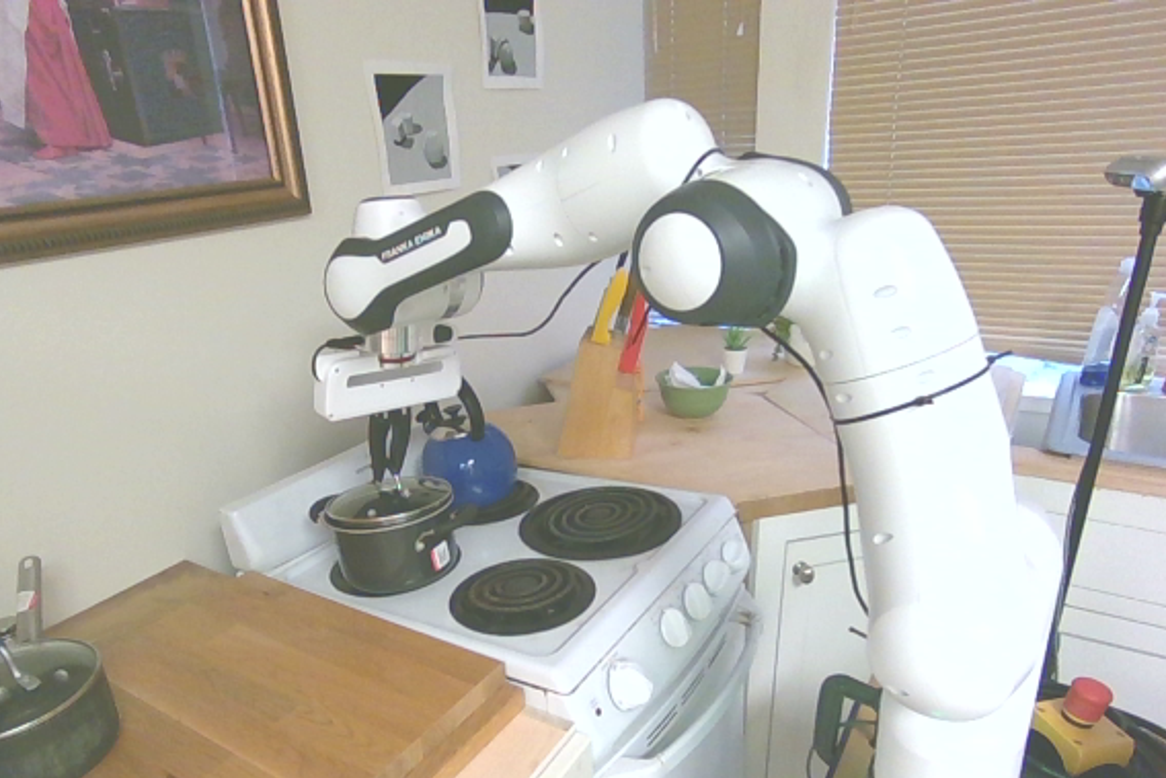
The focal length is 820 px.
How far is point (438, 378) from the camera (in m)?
1.063
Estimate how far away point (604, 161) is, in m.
0.659
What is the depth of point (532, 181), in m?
0.713
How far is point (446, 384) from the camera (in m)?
1.075
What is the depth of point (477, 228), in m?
0.727
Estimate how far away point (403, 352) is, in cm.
98.5
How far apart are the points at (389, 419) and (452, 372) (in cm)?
10.5
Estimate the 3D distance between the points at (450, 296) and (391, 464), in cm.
27.1
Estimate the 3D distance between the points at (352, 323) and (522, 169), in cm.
24.1
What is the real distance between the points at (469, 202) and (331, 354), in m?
0.313
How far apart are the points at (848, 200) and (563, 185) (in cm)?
22.9
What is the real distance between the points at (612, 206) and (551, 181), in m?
0.066
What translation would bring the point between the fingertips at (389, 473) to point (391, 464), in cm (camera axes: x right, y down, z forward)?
0.5, -1.0, -1.6
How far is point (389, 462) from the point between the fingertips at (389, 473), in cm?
2.4
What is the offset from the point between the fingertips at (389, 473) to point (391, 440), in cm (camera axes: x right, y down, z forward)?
0.7, -4.2, -3.0
